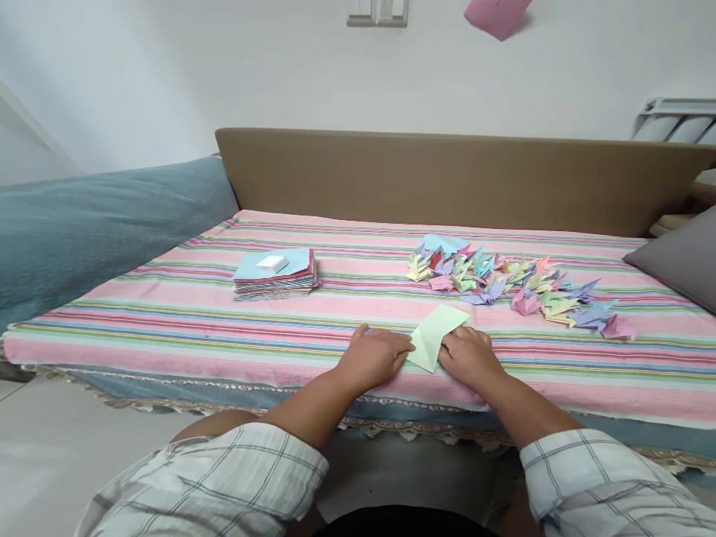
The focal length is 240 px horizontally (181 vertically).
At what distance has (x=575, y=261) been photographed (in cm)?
56.4

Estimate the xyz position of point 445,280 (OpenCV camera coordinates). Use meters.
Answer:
(0.178, 0.031, 0.462)

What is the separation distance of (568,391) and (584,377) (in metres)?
0.04

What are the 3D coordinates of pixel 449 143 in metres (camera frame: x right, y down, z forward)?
(0.302, -0.547, 0.750)

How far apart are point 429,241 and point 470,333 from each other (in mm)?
407

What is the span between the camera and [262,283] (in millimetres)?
464

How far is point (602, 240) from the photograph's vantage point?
69.8 centimetres

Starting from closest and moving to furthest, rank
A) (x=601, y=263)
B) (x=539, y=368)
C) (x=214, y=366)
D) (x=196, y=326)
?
(x=539, y=368) < (x=214, y=366) < (x=196, y=326) < (x=601, y=263)

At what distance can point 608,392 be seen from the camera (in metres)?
0.28

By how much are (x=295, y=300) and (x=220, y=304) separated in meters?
0.14

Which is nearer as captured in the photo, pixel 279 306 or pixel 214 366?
pixel 214 366

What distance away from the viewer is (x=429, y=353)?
35.2 cm

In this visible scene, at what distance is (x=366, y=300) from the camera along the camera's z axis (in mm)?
477

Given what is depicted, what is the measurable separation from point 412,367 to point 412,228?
1.565 feet

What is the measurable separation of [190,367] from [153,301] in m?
0.21

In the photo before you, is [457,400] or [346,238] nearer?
[457,400]

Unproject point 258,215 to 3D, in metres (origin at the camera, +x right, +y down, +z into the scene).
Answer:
(-0.351, -0.252, 0.934)

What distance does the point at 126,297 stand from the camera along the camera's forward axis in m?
0.55

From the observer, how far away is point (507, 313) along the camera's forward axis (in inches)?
16.57

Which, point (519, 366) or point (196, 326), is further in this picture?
point (196, 326)

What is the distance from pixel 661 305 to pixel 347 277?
0.68 metres

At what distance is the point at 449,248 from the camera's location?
2.048ft

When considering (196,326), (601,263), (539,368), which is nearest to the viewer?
(539,368)
